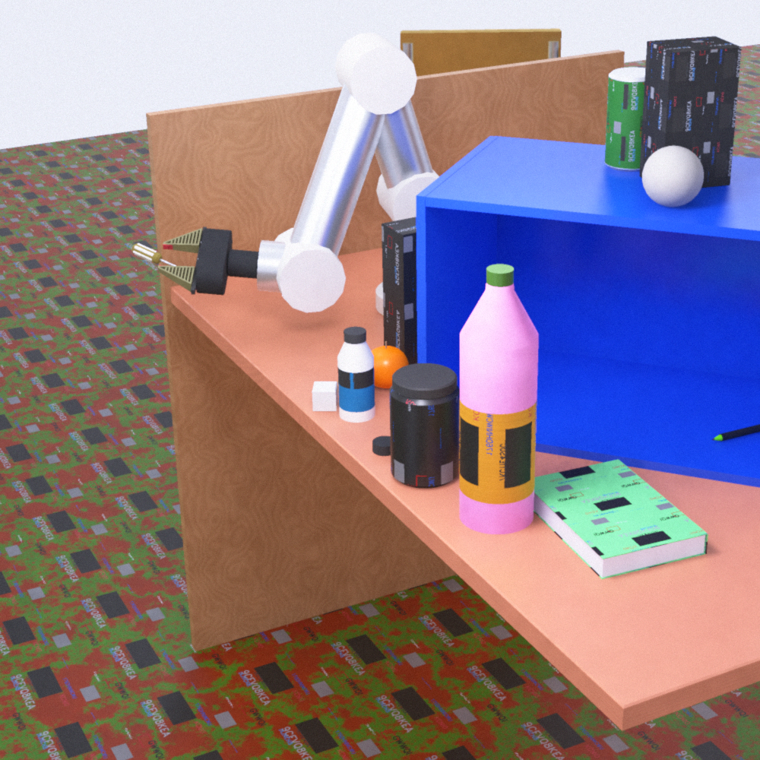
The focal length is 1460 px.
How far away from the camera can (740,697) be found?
2589 millimetres

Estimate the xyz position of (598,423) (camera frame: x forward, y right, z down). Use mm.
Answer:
(1921, 288, 58)

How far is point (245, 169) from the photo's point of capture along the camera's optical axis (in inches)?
95.83

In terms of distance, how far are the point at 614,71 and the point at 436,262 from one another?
0.33m

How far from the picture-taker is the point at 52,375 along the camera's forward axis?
3.92 metres

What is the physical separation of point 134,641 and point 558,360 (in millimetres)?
1122

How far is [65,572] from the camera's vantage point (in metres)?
3.01

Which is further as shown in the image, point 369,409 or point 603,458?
point 369,409

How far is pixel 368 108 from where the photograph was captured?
2.13 metres

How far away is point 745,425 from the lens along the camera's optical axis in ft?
6.26

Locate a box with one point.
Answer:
(692,102)

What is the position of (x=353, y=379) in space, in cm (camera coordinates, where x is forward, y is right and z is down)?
(193.9, -3.5, -0.1)

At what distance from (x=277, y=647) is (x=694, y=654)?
1.41 meters

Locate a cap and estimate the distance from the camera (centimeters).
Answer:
[381, 445], 187.1 centimeters

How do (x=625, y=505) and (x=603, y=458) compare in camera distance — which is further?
(x=603, y=458)

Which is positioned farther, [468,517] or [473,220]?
[473,220]

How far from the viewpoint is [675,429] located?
1.90 meters

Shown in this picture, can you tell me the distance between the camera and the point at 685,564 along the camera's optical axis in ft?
5.33

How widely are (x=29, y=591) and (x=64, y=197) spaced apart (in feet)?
8.93
